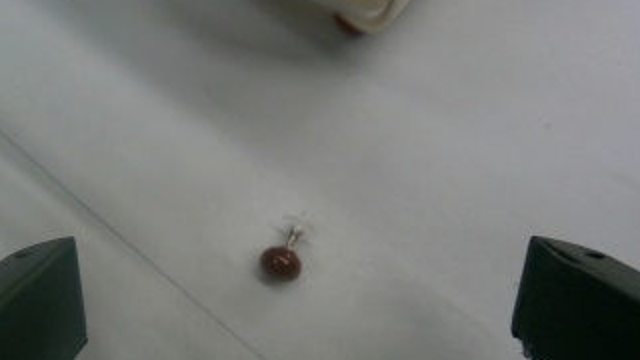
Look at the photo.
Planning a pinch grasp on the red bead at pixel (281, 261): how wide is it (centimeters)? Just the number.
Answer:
1.0
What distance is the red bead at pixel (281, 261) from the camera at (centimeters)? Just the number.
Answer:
11.6
